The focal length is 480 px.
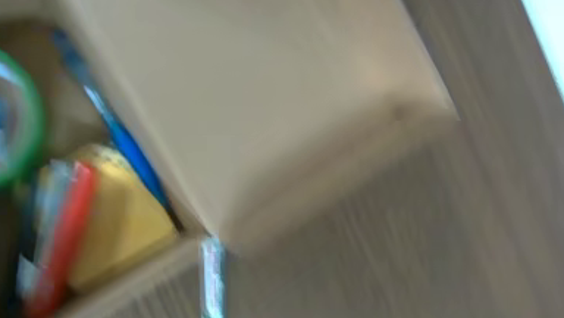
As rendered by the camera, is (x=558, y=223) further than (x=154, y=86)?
Yes

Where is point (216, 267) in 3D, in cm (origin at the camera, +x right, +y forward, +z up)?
(-4.8, 34.3, -8.0)

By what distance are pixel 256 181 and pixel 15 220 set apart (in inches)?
6.80

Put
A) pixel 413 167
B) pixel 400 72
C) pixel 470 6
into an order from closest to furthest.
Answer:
pixel 400 72, pixel 413 167, pixel 470 6

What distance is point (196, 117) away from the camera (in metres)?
0.254

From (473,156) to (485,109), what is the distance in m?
0.044

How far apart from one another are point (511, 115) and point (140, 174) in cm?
32.9

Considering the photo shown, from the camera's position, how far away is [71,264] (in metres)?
0.287

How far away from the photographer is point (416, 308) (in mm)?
392

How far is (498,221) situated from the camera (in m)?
0.427

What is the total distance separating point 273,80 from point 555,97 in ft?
1.048

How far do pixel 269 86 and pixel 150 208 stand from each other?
12.2 centimetres

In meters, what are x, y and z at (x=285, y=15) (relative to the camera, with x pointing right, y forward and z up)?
(0.001, 0.277, 0.080)

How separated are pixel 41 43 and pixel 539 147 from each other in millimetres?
423

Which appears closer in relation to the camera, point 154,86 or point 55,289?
point 154,86

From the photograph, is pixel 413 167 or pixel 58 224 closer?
pixel 58 224

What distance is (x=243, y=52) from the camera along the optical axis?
26.6 centimetres

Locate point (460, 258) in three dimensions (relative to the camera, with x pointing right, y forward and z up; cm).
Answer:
(14.9, 41.0, -8.4)

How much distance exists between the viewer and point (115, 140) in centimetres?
31.3

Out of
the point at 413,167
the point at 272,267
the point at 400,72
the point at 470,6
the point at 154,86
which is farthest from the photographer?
the point at 470,6

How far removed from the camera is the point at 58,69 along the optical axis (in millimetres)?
326

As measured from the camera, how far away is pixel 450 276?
1.330 ft

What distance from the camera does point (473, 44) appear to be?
1.449 ft
